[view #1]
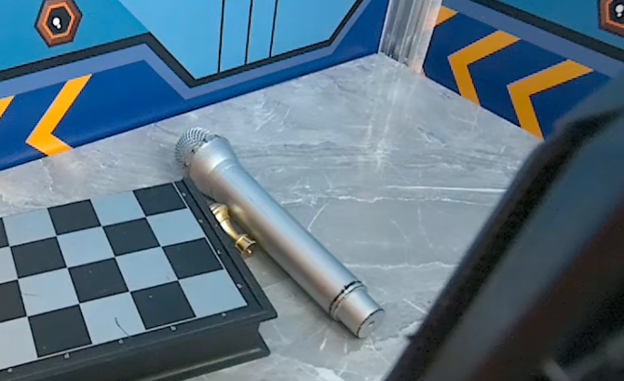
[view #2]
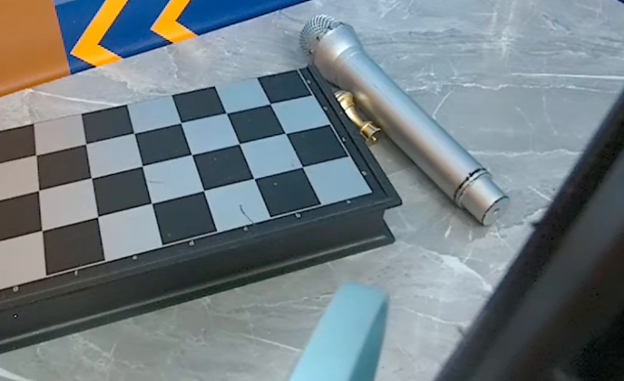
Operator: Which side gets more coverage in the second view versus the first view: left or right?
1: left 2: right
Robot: 1
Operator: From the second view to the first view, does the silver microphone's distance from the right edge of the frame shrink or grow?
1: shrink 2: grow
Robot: 2
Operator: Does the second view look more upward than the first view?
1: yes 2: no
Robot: 2
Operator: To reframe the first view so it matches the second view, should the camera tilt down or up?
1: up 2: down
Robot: 2
